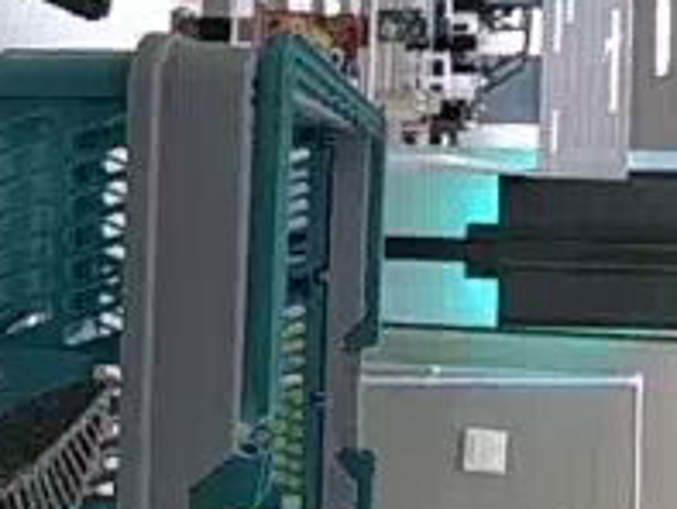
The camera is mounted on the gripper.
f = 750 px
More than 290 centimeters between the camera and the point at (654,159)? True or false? False.
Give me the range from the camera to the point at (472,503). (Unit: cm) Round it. 229 centimeters.
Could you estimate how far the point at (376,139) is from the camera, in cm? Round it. 56 centimeters.
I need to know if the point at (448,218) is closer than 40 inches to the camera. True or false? False.
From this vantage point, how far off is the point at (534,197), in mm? 1544 millimeters.
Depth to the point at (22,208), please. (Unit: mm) 322 millimeters.
